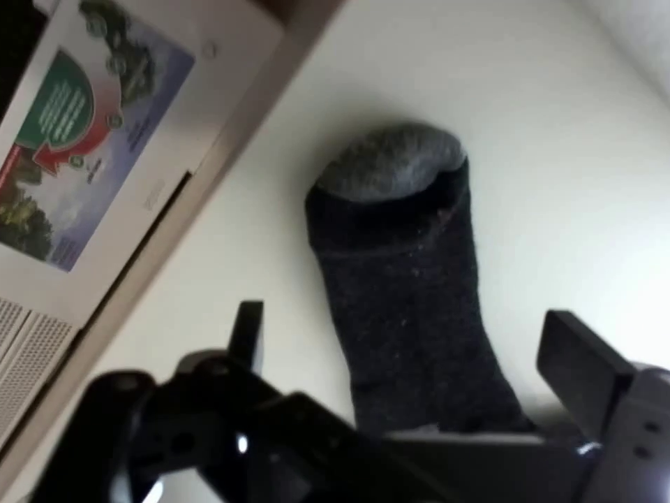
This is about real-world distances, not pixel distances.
[request] Could you work out the distance between the spot at (192, 452) and the spot at (569, 248)?
[reply] 21 cm.
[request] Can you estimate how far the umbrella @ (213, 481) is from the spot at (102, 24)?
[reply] No umbrella in view, so I can't say.
[request] distance the spot at (453, 332) and the spot at (163, 103)
[reply] 24 cm.
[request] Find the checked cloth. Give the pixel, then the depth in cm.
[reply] No checked cloth in view, so I can't say.
